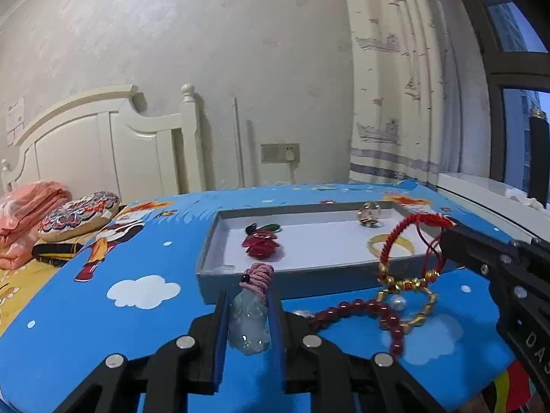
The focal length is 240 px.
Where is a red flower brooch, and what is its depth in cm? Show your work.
Location: (261, 244)
Endpoints: (247, 253), (275, 235)
Apparent size = sqrt((275 - 247)^2 + (253 - 235)^2) = 33 px
Actual size: about 3.8 cm
Depth = focal length * actual size / apparent size = 240 * 3.8 / 33 = 27.6 cm
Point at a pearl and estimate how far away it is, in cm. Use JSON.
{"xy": [397, 302], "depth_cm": 16.6}
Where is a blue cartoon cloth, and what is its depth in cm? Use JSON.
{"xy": [127, 294], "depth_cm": 22.5}
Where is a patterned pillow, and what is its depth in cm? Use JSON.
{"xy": [81, 216], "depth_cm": 65.6}
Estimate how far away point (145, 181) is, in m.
1.019
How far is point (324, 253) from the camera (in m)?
0.269
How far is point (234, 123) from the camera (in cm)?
88.7
